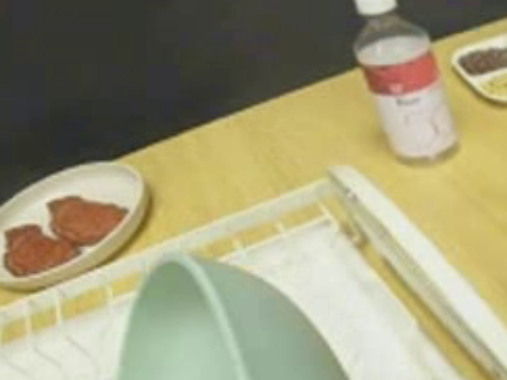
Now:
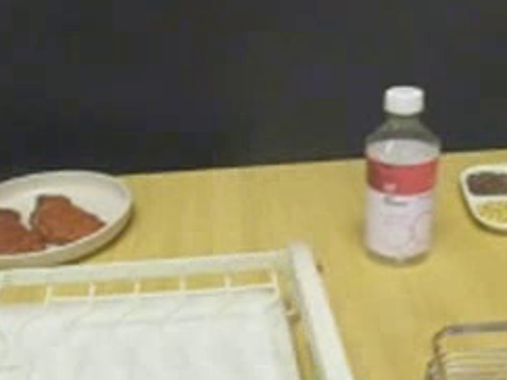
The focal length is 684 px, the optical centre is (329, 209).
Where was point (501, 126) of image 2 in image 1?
[469, 5]
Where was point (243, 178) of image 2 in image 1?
[239, 126]
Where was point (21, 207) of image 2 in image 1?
[38, 219]
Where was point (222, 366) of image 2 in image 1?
[316, 313]
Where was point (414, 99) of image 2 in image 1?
out of view
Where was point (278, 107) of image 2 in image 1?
[242, 47]
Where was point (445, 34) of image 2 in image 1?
out of view
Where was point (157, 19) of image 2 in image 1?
out of view
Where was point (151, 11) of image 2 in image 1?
out of view
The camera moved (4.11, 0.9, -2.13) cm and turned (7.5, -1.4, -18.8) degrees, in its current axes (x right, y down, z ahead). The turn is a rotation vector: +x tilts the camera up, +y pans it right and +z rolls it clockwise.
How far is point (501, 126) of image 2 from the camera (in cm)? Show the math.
In image 1: (469, 5)
Lens distortion: too large to triangulate
Estimated depth ≈ 92.6 cm
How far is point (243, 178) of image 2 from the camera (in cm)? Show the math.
In image 1: (239, 126)
Lens distortion: too large to triangulate
Estimated depth ≈ 77.9 cm
